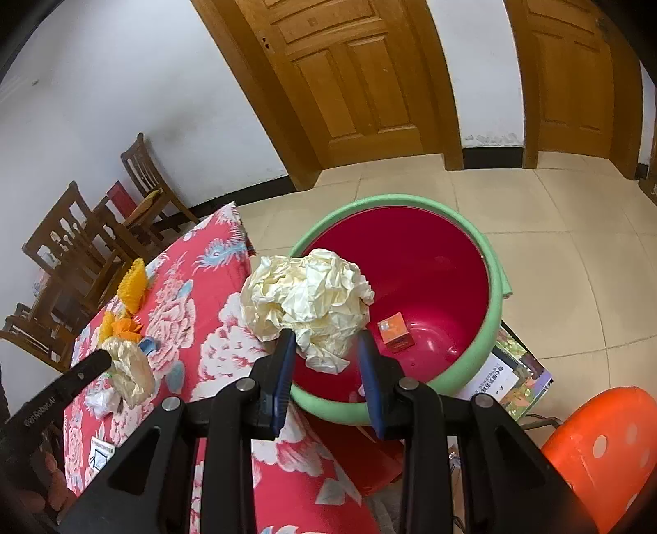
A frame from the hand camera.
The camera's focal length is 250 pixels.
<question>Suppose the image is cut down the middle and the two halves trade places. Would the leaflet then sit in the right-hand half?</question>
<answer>no</answer>
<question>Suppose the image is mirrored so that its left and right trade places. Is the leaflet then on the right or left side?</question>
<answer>left</answer>
